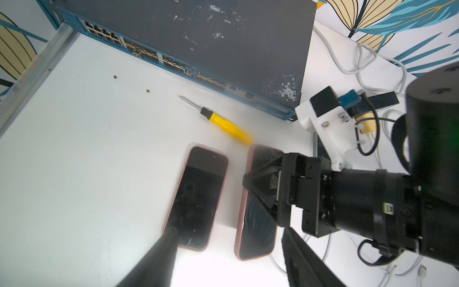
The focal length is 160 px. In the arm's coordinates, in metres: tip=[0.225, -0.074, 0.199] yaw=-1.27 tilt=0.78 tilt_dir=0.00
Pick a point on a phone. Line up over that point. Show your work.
Phone: at (195, 204)
Where the gripper would land: (197, 206)
Offset right in the picture: about -0.004 m
Offset up in the picture: about 0.002 m
Picture right, in the arm's axes = (cos(yaw), sin(yaw)) = (cos(-1.27), sin(-1.27)) = (0.296, -0.955)
Picture up, in the arm's axes = (-sin(yaw), cos(yaw)) = (0.955, 0.296)
Move = offset right * picture right + offset up * picture up = -0.004 * (0.296, -0.955) + 0.002 * (0.955, 0.296) = (0.001, 0.004) m
Target = tip + move = (0.225, -0.074) + (0.001, 0.004) = (0.226, -0.070) m
Length of the move = sqrt(0.001^2 + 0.004^2) = 0.004 m
Lined up already (within 0.02 m)? 0.004 < 0.02, so yes
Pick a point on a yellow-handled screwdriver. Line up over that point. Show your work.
Yellow-handled screwdriver: at (227, 126)
Where the gripper would land: (197, 206)
Offset right in the picture: about 0.048 m
Offset up in the picture: about 0.132 m
Picture right, in the arm's axes = (cos(yaw), sin(yaw)) = (cos(-1.27), sin(-1.27)) = (0.296, -0.955)
Picture up, in the arm's axes = (-sin(yaw), cos(yaw)) = (0.955, 0.296)
Move = offset right * picture right + offset up * picture up = 0.048 * (0.296, -0.955) + 0.132 * (0.955, 0.296) = (0.140, -0.007) m
Target = tip + move = (0.225, -0.074) + (0.140, -0.007) = (0.365, -0.081) m
Length of the move = sqrt(0.140^2 + (-0.007)^2) = 0.140 m
Lined up already (within 0.02 m)? 0.140 >= 0.02, so no
